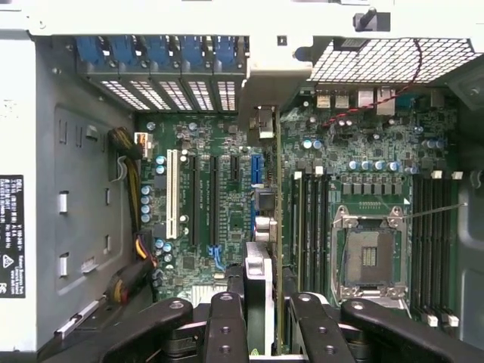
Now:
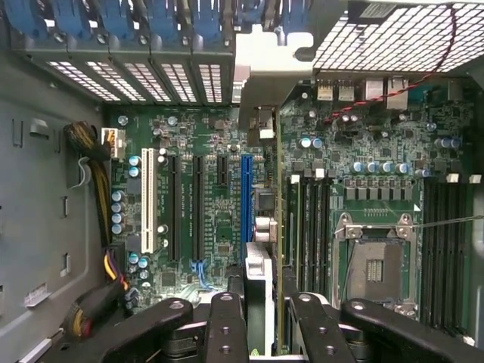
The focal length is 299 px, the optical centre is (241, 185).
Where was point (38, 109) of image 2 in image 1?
[91, 117]
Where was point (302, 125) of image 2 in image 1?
[304, 129]
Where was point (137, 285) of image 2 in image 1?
[161, 267]
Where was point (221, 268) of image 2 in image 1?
[234, 253]
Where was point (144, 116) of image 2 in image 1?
[169, 122]
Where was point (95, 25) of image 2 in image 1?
[139, 54]
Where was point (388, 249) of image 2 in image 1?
[381, 238]
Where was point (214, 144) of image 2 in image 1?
[228, 146]
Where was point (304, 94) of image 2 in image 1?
[305, 103]
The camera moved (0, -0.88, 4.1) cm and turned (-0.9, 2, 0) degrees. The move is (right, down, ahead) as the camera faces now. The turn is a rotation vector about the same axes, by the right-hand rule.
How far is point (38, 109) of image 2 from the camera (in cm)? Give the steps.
In image 1: (91, 117)
Lens distortion: small
Corrected for the turn = (91, 117) rotated by (0.9, -2, 0) degrees = (77, 111)
Parallax in x = 77 - 38 = 39 px
Pixels from centre = 77 - 241 = -164 px
Depth = (focal length * move right - pixels from centre * move ahead) / parallax = (299 * 0 - (-164) * 4.1) / 39 = (0 - (-672.4)) / 39 = 672.4 / 39 = 17.2 cm
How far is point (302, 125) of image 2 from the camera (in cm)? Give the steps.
In image 1: (304, 129)
Lens distortion: small
Corrected for the turn = (304, 129) rotated by (0.9, -2, 0) degrees = (293, 125)
Parallax in x = 293 - 302 = -9 px, too small to triangulate
Depth by eye: about 25.9 cm
